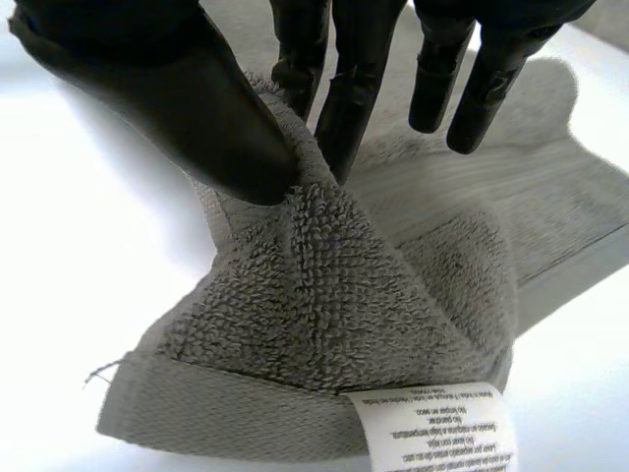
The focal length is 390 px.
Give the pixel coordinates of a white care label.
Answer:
(437, 428)

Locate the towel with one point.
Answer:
(334,294)

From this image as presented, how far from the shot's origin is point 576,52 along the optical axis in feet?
1.778

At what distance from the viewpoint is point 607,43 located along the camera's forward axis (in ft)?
1.903
